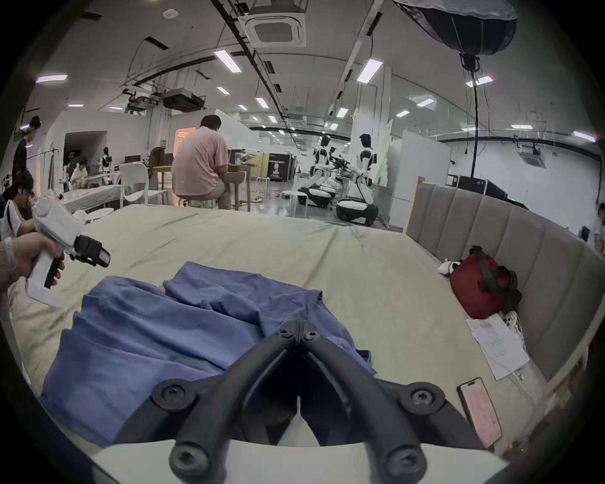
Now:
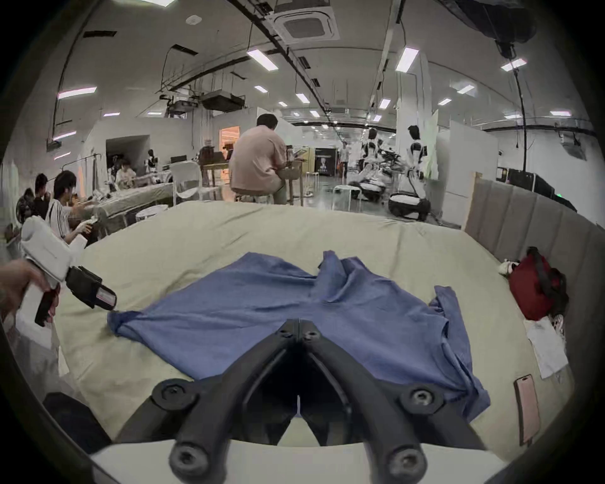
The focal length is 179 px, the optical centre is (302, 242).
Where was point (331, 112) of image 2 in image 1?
[289, 119]
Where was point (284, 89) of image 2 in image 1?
[245, 93]
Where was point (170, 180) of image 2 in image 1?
[119, 181]
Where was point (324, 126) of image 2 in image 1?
[281, 131]
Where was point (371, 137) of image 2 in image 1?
[323, 144]
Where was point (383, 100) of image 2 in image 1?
[341, 109]
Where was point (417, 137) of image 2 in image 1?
[368, 145]
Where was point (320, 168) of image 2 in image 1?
[273, 173]
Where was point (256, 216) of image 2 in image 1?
[191, 221]
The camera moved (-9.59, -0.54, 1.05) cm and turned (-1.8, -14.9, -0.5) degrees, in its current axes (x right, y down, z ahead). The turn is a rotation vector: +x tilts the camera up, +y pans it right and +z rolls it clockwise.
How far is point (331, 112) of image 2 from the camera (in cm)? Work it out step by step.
Same point in image 1: (289, 119)
Lens distortion: too large to triangulate
Depth: about 663.9 cm
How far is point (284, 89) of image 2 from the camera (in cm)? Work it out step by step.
Same point in image 1: (245, 93)
Lens distortion: too large to triangulate
Depth: about 552.3 cm
